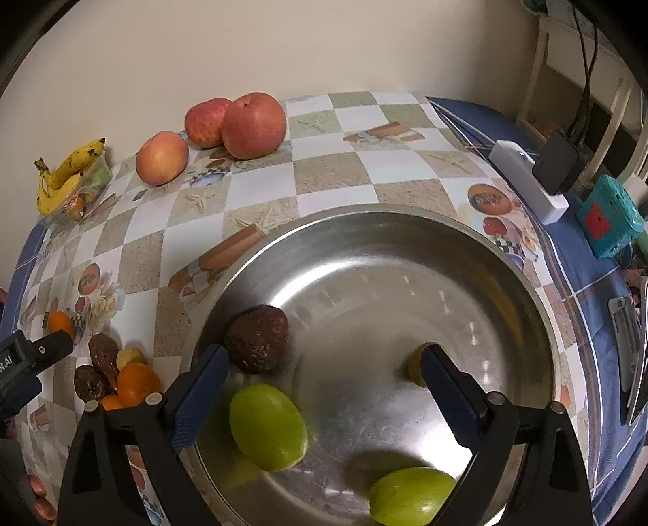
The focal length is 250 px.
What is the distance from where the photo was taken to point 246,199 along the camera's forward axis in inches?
8.32

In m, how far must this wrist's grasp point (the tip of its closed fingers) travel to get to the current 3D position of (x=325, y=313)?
0.036

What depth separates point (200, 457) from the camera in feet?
0.316

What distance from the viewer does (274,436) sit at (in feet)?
0.334

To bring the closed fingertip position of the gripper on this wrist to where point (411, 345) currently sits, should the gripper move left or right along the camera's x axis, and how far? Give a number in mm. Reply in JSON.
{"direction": "right", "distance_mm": 56}

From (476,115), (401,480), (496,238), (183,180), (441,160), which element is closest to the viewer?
(401,480)

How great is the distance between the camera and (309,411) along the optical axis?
0.443ft

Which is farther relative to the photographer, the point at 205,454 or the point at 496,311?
the point at 496,311

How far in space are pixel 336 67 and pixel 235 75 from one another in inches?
6.26

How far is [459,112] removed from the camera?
0.299 metres

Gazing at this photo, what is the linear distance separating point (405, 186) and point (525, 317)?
0.479 ft

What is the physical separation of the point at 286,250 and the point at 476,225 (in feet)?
0.520

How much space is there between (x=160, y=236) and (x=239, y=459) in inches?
8.16

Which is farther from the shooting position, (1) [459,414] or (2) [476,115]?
(2) [476,115]

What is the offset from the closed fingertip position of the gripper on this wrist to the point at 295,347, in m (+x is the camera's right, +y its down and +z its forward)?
(-0.019, 0.008, 0.025)

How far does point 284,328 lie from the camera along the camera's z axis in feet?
0.470

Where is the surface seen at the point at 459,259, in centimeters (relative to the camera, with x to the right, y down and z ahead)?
(9.6, -1.3, 15.5)

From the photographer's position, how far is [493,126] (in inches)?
11.28

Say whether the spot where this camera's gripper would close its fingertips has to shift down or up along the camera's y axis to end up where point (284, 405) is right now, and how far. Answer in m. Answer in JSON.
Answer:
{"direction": "down", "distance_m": 0.028}

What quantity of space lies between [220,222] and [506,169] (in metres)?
0.320

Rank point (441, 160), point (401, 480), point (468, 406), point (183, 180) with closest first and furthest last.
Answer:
point (468, 406)
point (401, 480)
point (441, 160)
point (183, 180)

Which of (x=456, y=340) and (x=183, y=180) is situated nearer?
(x=456, y=340)

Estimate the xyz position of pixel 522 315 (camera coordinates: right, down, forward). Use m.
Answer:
(0.135, 0.025, 0.127)

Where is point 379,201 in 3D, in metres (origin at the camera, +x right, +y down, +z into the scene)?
(0.047, -0.063, 0.195)

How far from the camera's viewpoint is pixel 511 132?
28.3cm

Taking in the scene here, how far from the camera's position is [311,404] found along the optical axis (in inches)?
5.39

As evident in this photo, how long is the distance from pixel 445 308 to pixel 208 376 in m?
0.149
